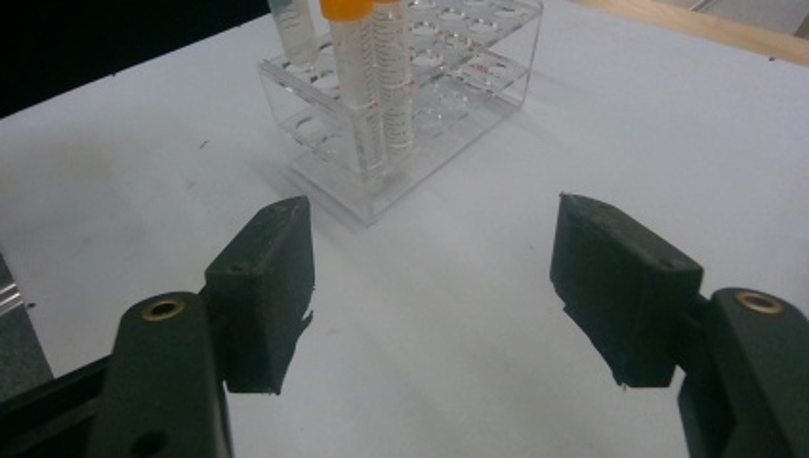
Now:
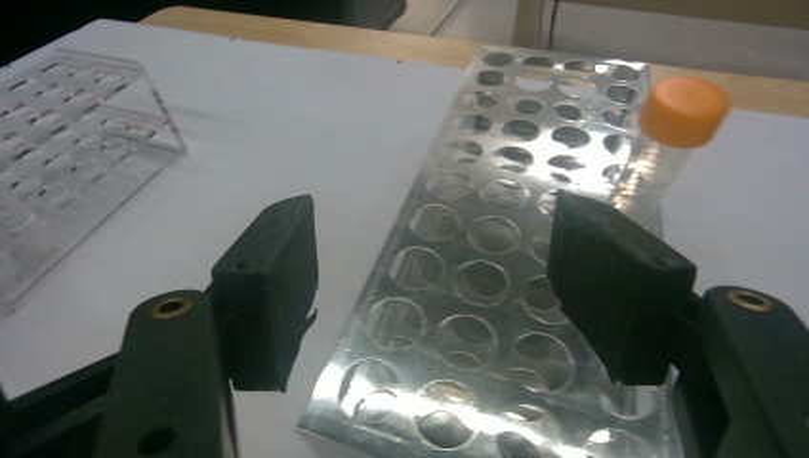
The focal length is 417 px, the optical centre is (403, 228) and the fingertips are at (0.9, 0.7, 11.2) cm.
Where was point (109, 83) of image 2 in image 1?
[508, 18]
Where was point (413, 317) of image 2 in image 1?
out of view
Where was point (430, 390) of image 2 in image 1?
out of view
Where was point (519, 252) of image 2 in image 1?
out of view
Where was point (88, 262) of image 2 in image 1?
[434, 196]
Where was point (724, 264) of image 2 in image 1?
out of view
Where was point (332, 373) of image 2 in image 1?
out of view
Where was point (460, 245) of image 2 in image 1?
out of view
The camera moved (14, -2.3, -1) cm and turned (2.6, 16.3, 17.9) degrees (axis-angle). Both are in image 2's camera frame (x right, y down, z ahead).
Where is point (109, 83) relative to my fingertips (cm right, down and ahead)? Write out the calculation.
In image 1: (508, 18)
Lens distortion: small
With the camera's turn undone = (508, 18) rotated by (-2.6, -16.3, -17.9) degrees = (324, 40)
Shift in x = 324 - 109 = 215 px
Pixels from centre = 324 - 403 = -79 px
Depth = (focal length * move right - pixels from centre * move ahead) / shift = (417 * 14 - (-79) * (-1)) / 215 = (5838 - 79) / 215 = 5759 / 215 = 26.8 cm
Right of the camera ~ -19.2 cm
Down from the camera ~ -9.5 cm
From the fingertips = (right, down, depth) - fingertips = (-19.2, -9.5, 26.8) - (0.9, 0.7, 11.2) = (-20.1, -10.2, 15.6) cm
Between the fingers? no
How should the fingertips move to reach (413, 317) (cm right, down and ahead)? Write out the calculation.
In image 1: out of view, so can't triangulate
Estimated depth ~ 13.9 cm
Right of the camera = (x - centre x) * depth / focal length = (413 - 403) * 13.9 / 417 = 0.3 cm
Down from the camera = (y - centre y) * depth / focal length = (317 - 228) * 13.9 / 417 = 3.0 cm
From the fingertips = (right, down, depth) - fingertips = (0.3, 3.0, 13.9) - (0.9, 0.7, 11.2) = (-0.6, 2.3, 2.7) cm
Between the fingers? no
